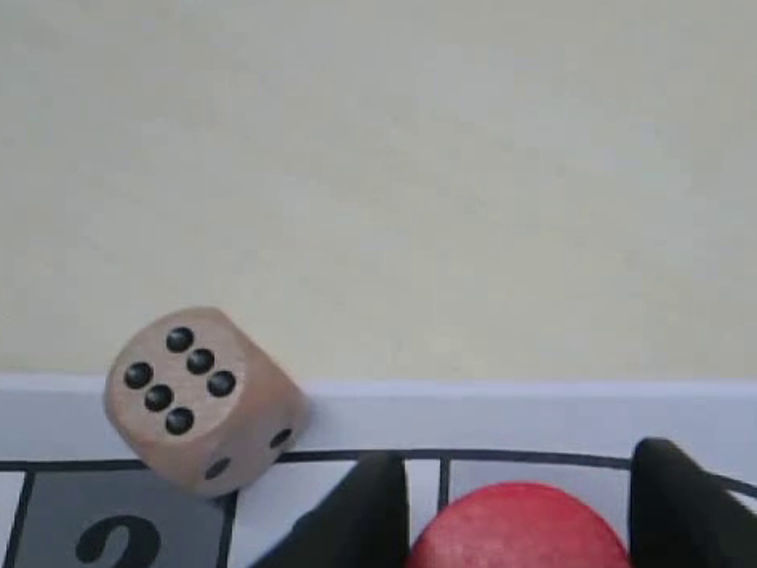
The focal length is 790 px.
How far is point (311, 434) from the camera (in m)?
0.176
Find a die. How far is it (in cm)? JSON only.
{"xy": [197, 400], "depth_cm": 14.8}
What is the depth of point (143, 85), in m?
0.215
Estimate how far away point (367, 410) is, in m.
0.177
